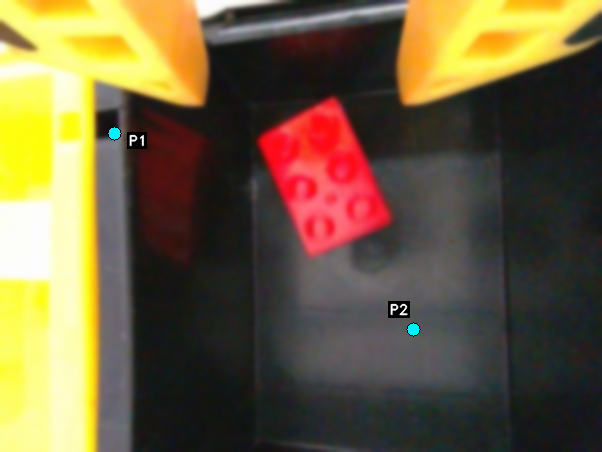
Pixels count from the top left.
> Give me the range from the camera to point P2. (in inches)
5.6 in
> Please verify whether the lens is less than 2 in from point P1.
No
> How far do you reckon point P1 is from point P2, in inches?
4.7 in
